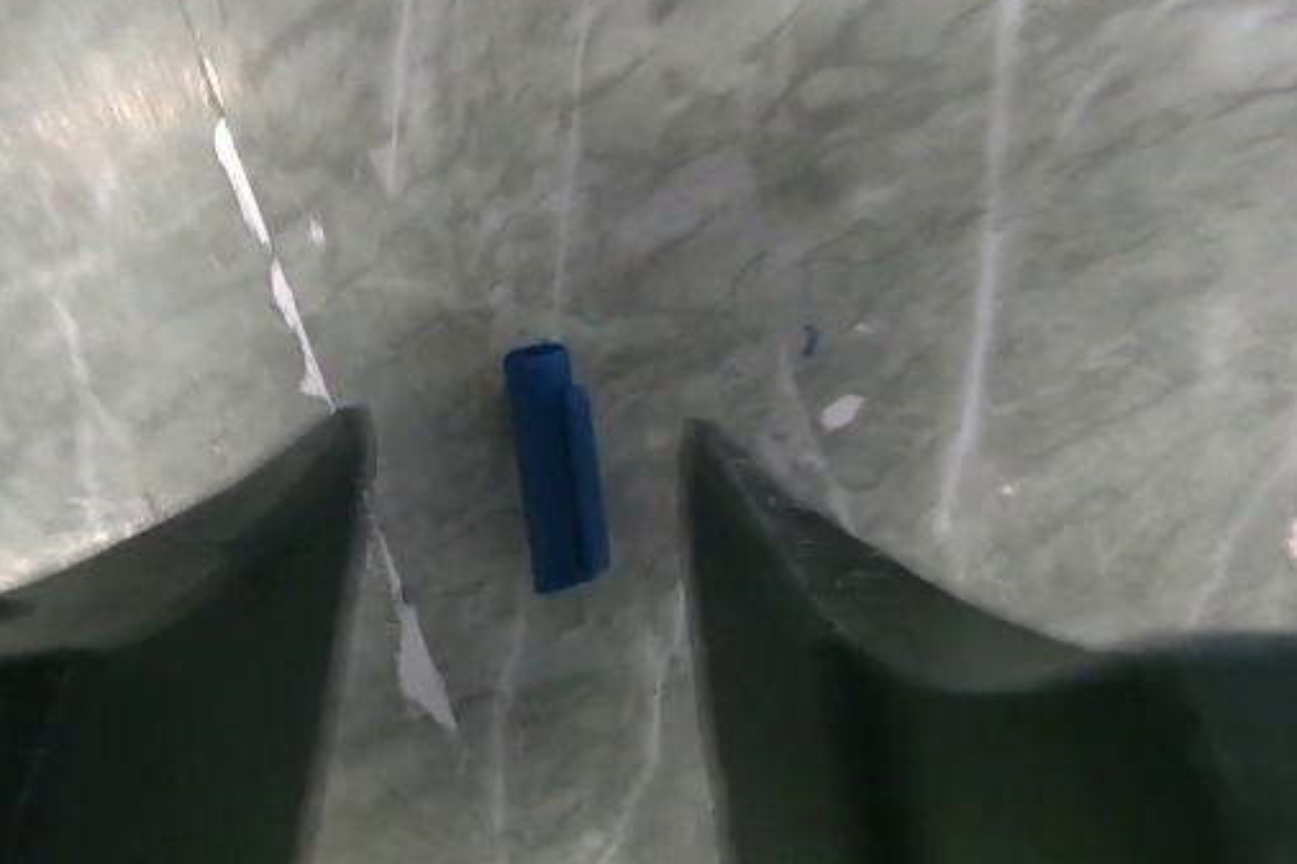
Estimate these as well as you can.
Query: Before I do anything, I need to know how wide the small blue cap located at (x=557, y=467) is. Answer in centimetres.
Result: 1.3 centimetres
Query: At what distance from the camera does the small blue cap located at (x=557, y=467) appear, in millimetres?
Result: 165 millimetres
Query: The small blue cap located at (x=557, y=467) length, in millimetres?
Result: 42 millimetres
